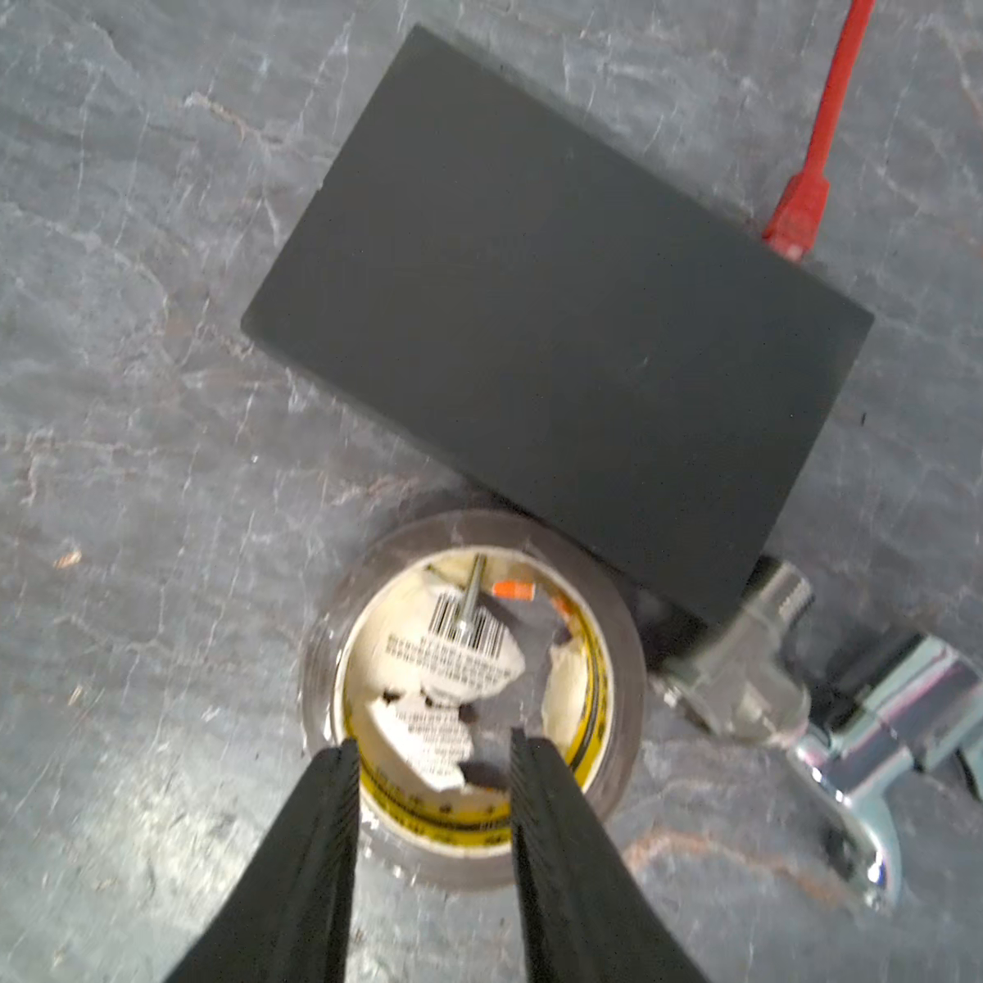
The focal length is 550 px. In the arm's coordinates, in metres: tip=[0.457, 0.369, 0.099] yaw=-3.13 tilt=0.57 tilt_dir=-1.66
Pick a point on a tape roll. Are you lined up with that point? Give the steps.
Tape roll: at (390, 673)
Where the gripper would land: (421, 680)
Error right in the image ≈ -0.010 m
Error up in the image ≈ 0.001 m
Image right, in the arm's axes = (cos(yaw), sin(yaw)) = (cos(-3.13), sin(-3.13)) = (-1.000, -0.012)
Image up, in the arm's axes = (-sin(yaw), cos(yaw)) = (0.012, -1.000)
Move = error right × image right + error up × image up = -0.010 × (-1.000, -0.012) + 0.001 × (0.012, -1.000) = (0.010, -0.001) m
Target = tip + move = (0.457, 0.369) + (0.010, -0.001) = (0.467, 0.368) m
Distance to move = √(0.010² + (-0.001)²) = 0.010 m
Lined up (within 0.02 m)? 0.010 < 0.02, so yes
